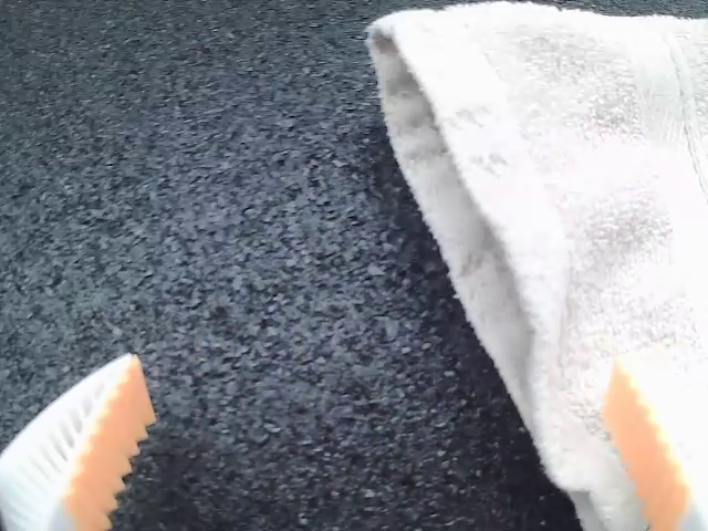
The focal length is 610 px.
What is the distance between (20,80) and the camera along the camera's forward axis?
152 millimetres

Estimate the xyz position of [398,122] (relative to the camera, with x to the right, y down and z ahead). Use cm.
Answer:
(0.3, -3.8, 14.7)

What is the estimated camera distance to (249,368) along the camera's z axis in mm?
129

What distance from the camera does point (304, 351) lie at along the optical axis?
131 millimetres

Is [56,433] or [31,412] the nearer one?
[56,433]

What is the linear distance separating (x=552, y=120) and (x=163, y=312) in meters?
0.098

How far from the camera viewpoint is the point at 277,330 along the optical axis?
0.435 feet

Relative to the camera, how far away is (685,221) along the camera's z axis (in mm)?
137

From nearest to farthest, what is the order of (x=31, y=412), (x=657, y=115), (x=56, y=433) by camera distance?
1. (x=56, y=433)
2. (x=31, y=412)
3. (x=657, y=115)

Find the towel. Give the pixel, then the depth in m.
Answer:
(597, 199), 0.128 m

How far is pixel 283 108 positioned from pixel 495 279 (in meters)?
0.071

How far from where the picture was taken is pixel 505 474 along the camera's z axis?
12.5 cm

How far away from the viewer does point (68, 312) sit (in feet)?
0.421

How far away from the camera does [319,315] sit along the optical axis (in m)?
0.135

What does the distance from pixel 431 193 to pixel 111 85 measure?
0.099m

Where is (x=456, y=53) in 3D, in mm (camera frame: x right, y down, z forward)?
(15, -47, 121)
